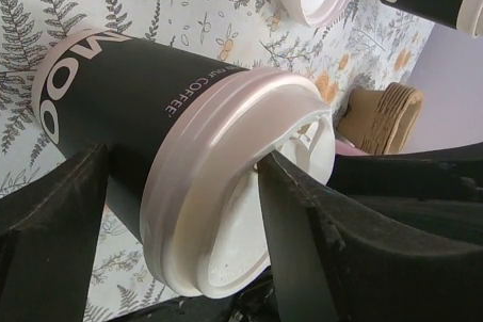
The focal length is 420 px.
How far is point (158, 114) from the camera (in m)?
0.136
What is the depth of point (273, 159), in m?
0.126
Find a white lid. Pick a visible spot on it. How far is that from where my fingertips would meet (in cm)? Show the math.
Where the fingertips would meet: at (181, 155), depth ≈ 14.9 cm
White lid: at (202, 231), depth ≈ 12.7 cm
Forward = object depth - fingertip depth = 12.7 - 14.9 = -2.2 cm
Right of the fingertips ≈ 0.6 cm
Down from the fingertips ≈ 2.1 cm
Total distance = √(forward² + right² + down²) = √((-2.2)² + 0.6² + 2.1²) = 3.1 cm
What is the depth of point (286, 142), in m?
0.145
